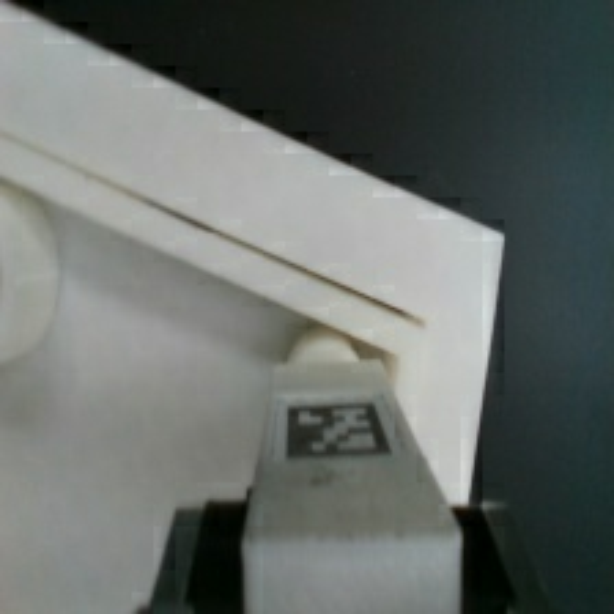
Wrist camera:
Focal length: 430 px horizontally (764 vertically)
depth of the point at column 552, row 396
[inches]
Answer: 6.4 in
how far away is the point at column 201, row 127 from the camera in this shot
[inches]
Answer: 5.0 in
Give me the depth of the point at column 308, row 294. [inches]
Answer: 5.1 in
How far off is the point at column 308, row 294 from the point at column 552, row 396 in inches?
Answer: 3.9 in
What's the z-distance of the point at column 576, row 396 from the camera in inches?
Answer: 6.4 in
Q: distance between the point at column 576, row 396 and the point at column 201, row 127 in inches?
Answer: 5.7 in
